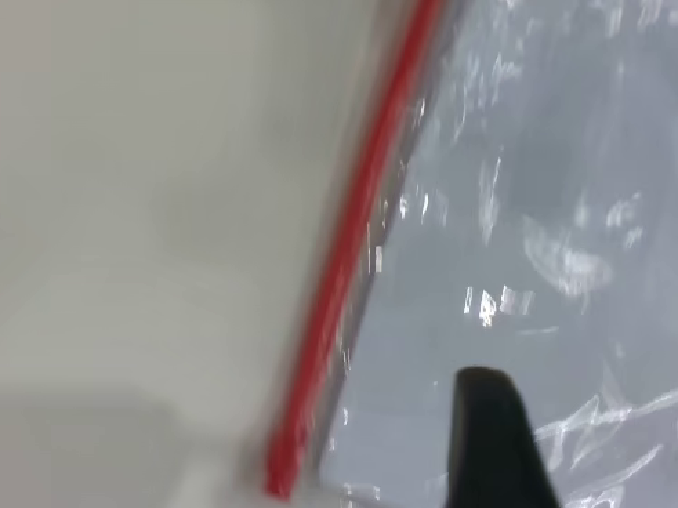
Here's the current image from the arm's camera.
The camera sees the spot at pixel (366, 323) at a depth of 300 millimeters.
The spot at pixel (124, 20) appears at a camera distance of 291 millimeters.
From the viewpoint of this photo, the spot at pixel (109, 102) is 283 millimeters away.
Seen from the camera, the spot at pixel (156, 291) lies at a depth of 277 millimeters.
